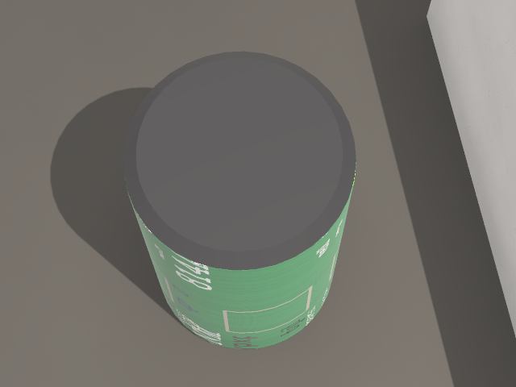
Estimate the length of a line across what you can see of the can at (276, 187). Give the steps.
True size ≈ 6.5 cm
Opposite edges: (143, 234), (356, 159)
Size in pixels = √((356 - 143)² + (234 - 159)²) = 226 px
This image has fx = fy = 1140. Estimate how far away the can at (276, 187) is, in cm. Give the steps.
Distance = focal length · true size / size in pixels = 1140 · 6.5 / 226 = 32.8 cm
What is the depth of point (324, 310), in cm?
42.9
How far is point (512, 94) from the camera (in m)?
0.371
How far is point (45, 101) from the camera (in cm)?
45.7
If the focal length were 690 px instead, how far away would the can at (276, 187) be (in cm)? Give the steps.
Distance = focal length · true size / size in pixels = 690 · 6.5 / 226 = 19.8 cm
